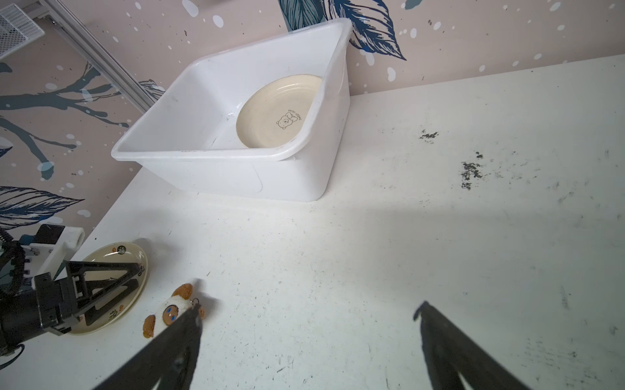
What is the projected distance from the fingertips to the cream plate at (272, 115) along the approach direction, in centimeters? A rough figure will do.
Approximately 41 cm.
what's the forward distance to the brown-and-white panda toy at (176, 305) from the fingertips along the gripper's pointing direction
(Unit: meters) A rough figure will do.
Something like 0.15 m.
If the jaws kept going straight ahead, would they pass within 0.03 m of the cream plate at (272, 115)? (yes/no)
No
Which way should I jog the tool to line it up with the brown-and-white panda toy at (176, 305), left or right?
For the brown-and-white panda toy at (176, 305), it's left.
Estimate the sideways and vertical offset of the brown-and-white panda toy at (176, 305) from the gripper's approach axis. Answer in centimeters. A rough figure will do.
It's 19 cm left and 19 cm down in the gripper's frame.
